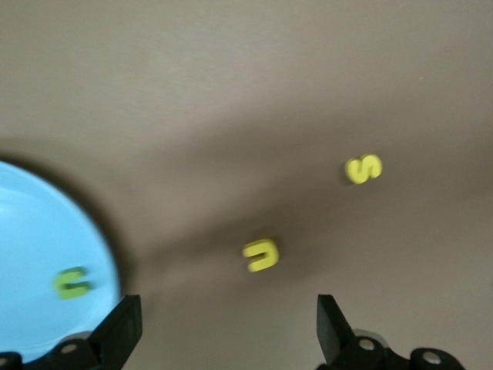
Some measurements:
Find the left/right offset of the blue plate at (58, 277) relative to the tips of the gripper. left 5.6 in
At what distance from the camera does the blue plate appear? about 9.4 in
